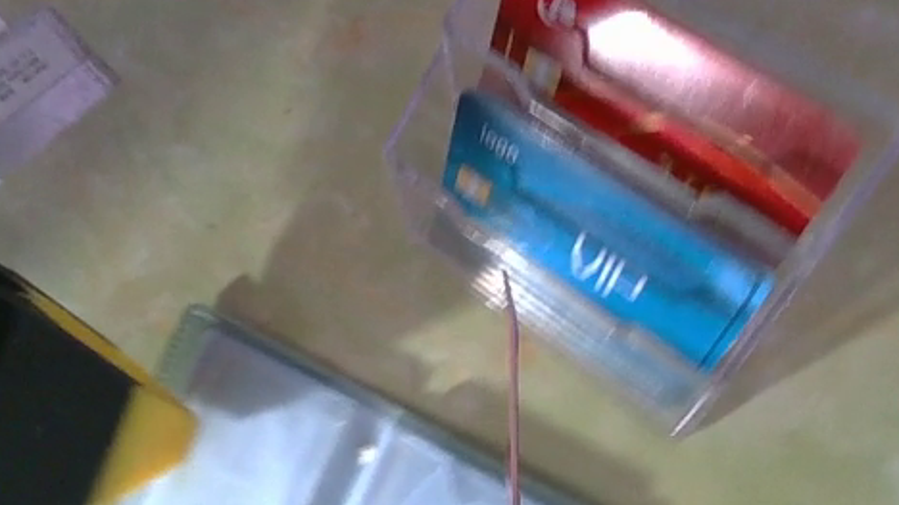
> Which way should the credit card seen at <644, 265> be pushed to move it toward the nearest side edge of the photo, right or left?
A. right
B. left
A
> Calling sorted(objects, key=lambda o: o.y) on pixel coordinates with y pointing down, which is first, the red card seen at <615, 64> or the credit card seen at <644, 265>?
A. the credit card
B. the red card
B
